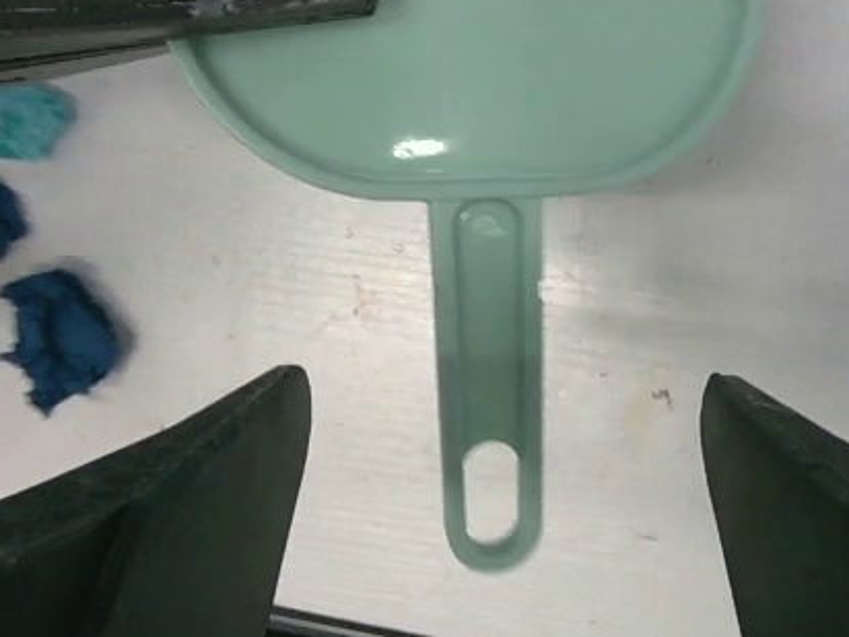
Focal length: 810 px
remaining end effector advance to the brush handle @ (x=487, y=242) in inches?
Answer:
1.0 inches.
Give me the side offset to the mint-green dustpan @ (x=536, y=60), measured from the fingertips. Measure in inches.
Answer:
Right by 0.2 inches.
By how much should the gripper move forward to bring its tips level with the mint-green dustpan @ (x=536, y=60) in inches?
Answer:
1.8 inches.
